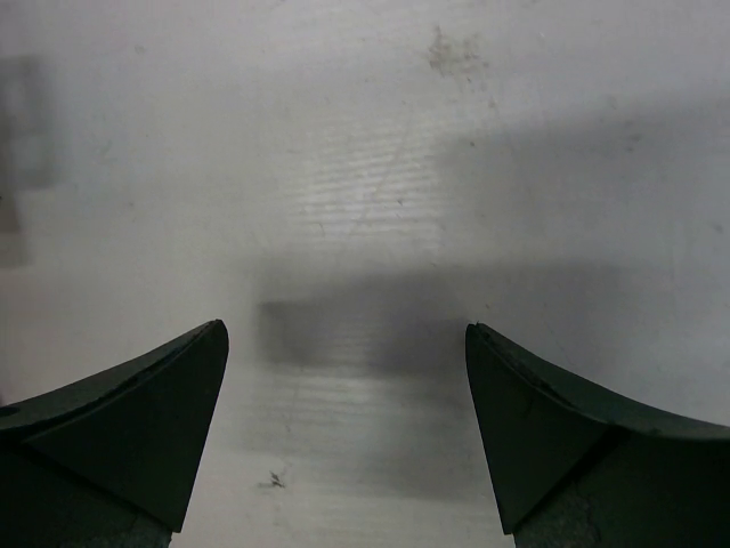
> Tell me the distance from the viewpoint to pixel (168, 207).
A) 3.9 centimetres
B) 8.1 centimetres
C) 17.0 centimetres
C)
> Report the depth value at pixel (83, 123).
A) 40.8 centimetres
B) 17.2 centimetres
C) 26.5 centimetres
B)
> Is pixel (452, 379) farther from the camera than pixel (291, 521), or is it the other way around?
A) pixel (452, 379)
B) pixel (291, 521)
B)
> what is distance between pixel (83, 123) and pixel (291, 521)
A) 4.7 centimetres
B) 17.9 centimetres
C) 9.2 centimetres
B)
